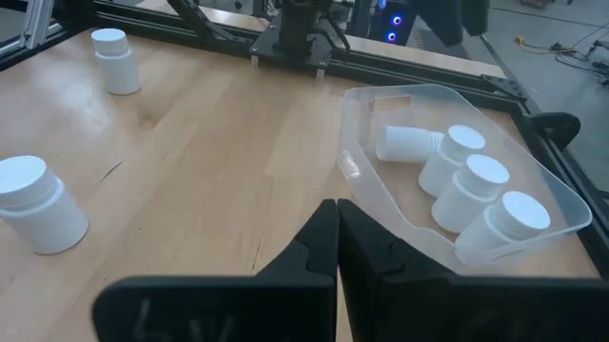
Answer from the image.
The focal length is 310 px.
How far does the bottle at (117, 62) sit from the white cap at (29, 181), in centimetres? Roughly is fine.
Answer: roughly 22 cm
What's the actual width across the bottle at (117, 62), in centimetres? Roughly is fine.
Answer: roughly 4 cm
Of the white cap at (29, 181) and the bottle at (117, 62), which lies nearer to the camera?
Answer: the white cap
